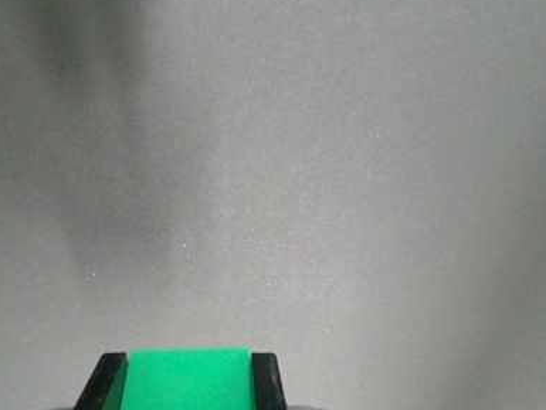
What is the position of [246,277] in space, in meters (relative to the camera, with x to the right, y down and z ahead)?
(-0.014, 0.037, 0.283)

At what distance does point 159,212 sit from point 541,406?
1.072ft

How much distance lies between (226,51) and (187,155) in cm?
4.8

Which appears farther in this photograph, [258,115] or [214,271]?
[214,271]

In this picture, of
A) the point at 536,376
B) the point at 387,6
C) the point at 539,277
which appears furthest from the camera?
the point at 536,376

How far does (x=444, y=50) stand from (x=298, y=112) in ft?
0.207

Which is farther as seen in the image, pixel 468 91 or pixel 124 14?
pixel 468 91

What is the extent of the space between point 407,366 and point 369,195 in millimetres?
145

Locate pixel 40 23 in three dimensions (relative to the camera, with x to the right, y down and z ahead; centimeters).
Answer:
(-8.4, -6.5, 19.0)

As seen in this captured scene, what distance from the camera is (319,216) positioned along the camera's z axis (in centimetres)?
26.7

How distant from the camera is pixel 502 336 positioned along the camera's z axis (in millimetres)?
353

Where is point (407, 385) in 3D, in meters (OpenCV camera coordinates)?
(0.087, 0.117, 0.367)

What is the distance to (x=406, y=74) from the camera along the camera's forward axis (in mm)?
230

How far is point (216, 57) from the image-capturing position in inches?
8.28

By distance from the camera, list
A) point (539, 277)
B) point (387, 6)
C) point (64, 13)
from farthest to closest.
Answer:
1. point (539, 277)
2. point (387, 6)
3. point (64, 13)

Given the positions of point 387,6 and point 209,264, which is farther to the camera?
point 209,264

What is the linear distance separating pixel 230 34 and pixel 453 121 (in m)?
0.107

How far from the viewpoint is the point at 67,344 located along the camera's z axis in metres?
0.289

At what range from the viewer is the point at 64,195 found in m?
0.233

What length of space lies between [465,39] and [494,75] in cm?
2.3

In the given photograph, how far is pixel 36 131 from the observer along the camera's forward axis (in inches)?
8.40

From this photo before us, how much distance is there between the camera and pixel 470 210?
0.283m

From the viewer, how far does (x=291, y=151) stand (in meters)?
0.242
